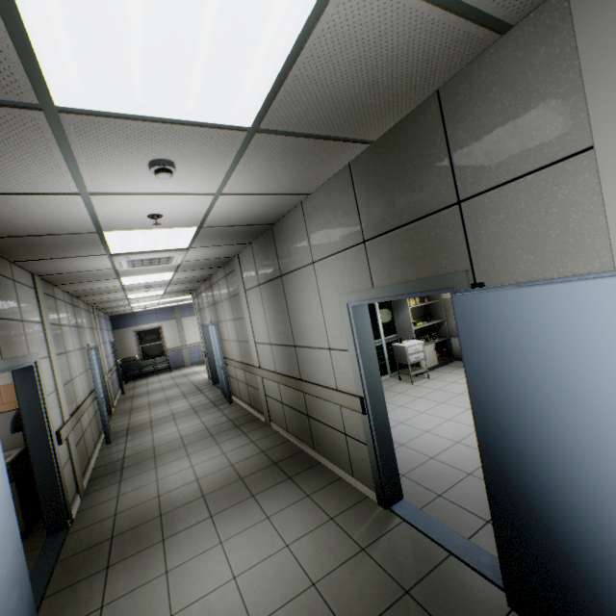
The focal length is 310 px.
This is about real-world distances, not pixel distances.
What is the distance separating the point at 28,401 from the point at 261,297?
3211 mm

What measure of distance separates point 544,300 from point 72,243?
4.22 metres

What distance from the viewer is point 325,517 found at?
313cm

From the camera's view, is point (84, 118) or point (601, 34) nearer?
point (601, 34)

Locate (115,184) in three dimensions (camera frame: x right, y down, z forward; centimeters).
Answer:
(-141, -90, 225)

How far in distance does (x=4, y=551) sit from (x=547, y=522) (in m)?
3.38

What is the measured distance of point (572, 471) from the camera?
1479mm

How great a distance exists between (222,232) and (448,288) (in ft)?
9.88

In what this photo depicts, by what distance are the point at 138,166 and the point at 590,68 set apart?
8.03 ft

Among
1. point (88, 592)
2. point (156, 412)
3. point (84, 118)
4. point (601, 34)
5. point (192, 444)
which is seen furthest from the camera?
point (156, 412)

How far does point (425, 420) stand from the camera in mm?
4855

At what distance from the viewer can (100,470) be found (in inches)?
210

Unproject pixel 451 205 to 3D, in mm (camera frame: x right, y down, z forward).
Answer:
(903, -644, 1934)

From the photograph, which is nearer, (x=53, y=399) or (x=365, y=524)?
(x=365, y=524)

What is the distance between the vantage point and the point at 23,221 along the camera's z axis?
2586 millimetres

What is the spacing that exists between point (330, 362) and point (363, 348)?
63 cm

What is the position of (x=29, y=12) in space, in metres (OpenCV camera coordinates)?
(-0.92, -0.97, 1.02)

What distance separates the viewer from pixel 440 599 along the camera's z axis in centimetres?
212

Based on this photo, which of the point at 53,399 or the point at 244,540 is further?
the point at 53,399

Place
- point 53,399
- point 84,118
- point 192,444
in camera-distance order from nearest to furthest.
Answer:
1. point 84,118
2. point 53,399
3. point 192,444

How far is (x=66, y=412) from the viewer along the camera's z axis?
4539mm

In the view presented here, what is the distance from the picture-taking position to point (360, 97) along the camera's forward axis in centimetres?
179

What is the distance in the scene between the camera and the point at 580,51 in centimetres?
129
